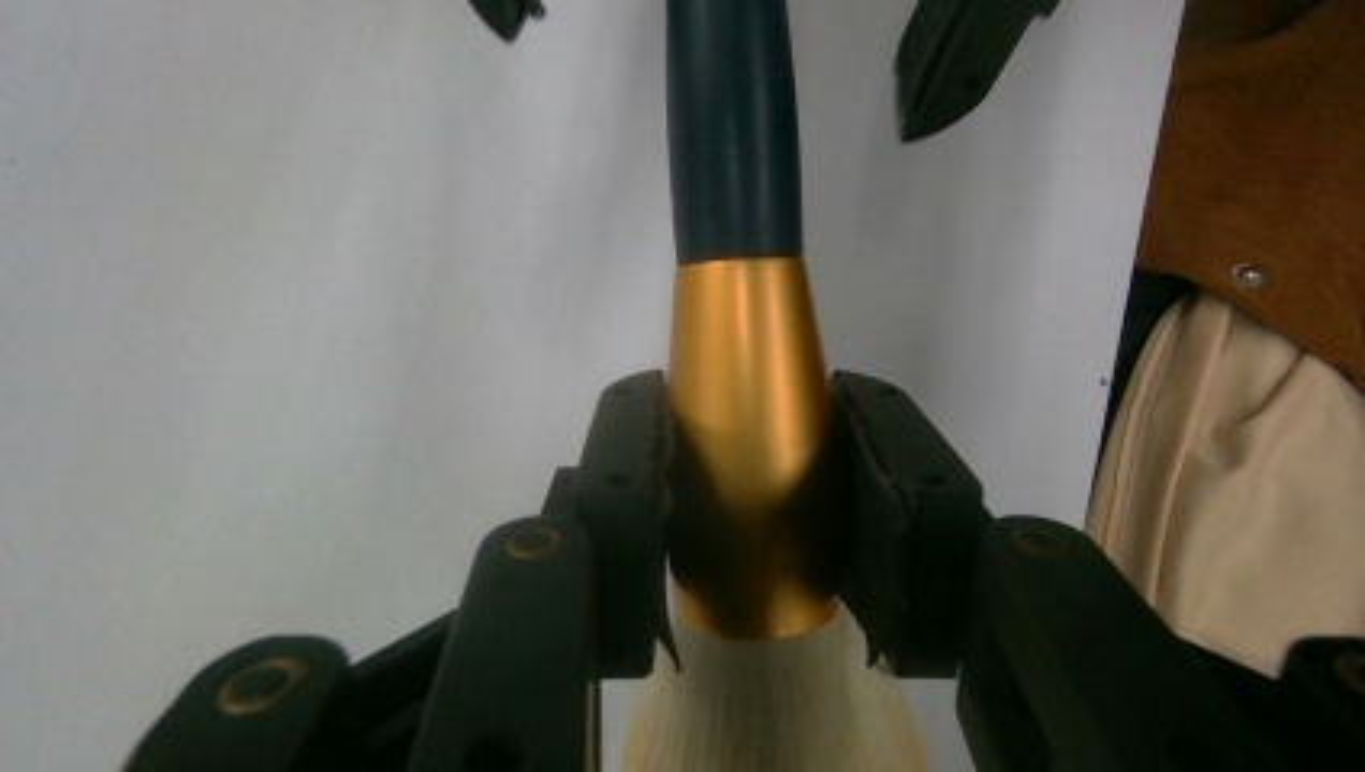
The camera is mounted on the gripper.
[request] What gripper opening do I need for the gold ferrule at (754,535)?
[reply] roughly 1.7 centimetres
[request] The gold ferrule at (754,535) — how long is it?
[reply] roughly 4.2 centimetres
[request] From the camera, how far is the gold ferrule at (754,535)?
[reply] roughly 7.8 centimetres
